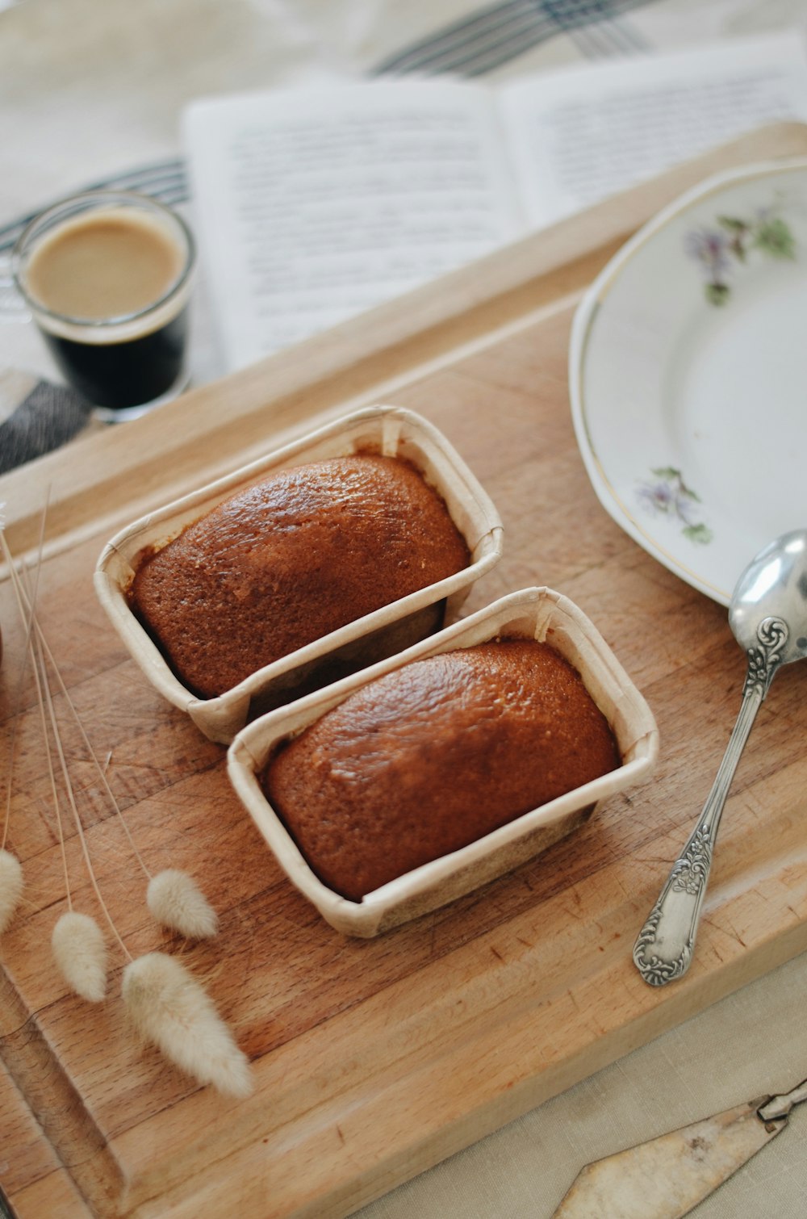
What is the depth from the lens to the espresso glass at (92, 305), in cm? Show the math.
Opposite edges: (112, 191), (112, 421)
True size across the line of sight ≈ 7.3 cm
Apparent size = 421 - 191 = 230 px
Focal length ≈ 2400 px
Depth = focal length * true size / apparent size = 2400 * 7.3 / 230 = 76.2 cm
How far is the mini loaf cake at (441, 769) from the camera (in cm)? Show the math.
Opposite edges: (287, 831), (581, 679)
True size across the line of sight ≈ 8.4 cm
Apparent size = sqrt((581 - 287)^2 + (831 - 679)^2) = 331 px
Depth = focal length * true size / apparent size = 2400 * 8.4 / 331 = 60.9 cm
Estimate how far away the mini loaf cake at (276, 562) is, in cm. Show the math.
Opposite edges: (150, 637), (435, 490)
True size across the line of sight ≈ 8.5 cm
Apparent size = sqrt((435 - 150)^2 + (637 - 490)^2) = 321 px
Depth = focal length * true size / apparent size = 2400 * 8.5 / 321 = 63.6 cm
